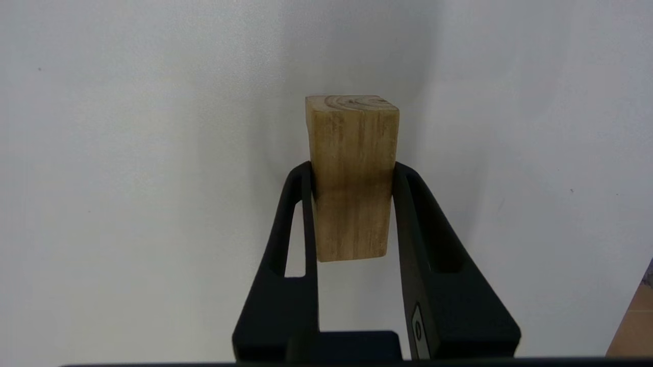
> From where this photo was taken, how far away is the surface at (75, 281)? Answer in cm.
16.0 centimeters
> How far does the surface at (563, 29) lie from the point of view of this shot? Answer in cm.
13.6 centimeters
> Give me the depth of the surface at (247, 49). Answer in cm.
12.8 centimeters
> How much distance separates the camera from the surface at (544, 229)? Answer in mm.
173 millimeters
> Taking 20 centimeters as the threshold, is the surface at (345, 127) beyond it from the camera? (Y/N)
N
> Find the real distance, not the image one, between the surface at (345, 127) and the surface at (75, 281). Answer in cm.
15.5 centimeters
